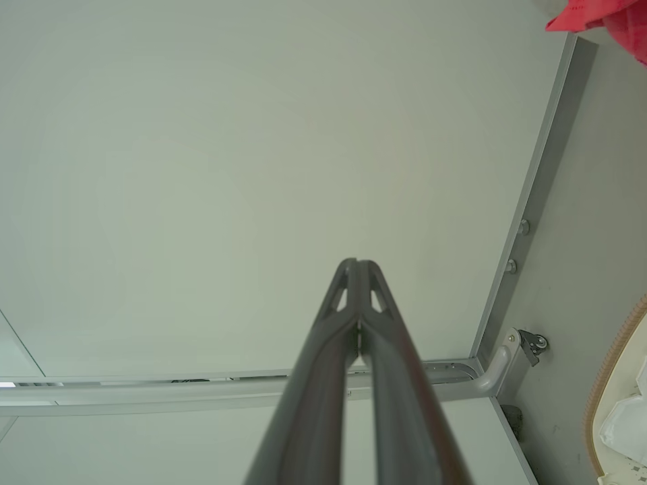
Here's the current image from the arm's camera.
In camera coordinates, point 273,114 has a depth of fifty-eight centimetres.
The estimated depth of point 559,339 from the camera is sixty-five centimetres.
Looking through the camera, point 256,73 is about fifty-five centimetres away.
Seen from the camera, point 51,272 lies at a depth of seventy centimetres.
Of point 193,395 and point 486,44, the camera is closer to point 486,44.
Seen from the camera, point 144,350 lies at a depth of eighty-four centimetres.
